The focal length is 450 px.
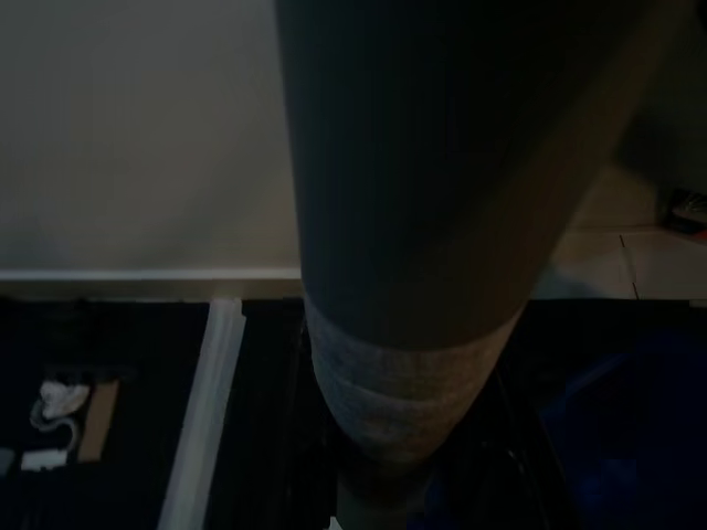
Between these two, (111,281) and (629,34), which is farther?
(111,281)

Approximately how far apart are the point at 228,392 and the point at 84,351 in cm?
29.3

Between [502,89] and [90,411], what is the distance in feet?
2.973

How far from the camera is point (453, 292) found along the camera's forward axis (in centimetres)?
5.2

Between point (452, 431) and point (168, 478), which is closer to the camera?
point (452, 431)

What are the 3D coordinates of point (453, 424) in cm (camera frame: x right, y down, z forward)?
(1.4, 2.3, 6.5)

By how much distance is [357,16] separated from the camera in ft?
0.126

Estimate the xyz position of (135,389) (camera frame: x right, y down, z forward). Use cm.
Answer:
(-38.7, 21.7, 78.9)

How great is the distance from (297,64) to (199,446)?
0.791 metres

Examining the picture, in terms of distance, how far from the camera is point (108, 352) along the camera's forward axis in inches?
32.67

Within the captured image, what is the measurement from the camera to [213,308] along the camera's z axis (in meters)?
0.852

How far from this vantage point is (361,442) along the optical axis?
0.210ft

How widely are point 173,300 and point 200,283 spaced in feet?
0.330

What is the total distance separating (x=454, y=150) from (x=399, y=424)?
37 mm

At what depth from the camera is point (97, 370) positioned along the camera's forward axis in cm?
79.6

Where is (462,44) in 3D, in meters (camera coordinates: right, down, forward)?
(0.009, -0.019, 0.038)

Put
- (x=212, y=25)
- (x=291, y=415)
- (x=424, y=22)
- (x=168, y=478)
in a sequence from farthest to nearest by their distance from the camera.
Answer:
(x=168, y=478)
(x=212, y=25)
(x=291, y=415)
(x=424, y=22)

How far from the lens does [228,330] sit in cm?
82.5

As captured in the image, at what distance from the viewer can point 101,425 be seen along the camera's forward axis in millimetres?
755

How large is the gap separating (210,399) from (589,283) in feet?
2.274

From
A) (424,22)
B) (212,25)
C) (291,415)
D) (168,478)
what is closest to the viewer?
(424,22)

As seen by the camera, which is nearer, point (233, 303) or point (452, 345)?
point (452, 345)

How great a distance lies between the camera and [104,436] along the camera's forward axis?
74.7 cm
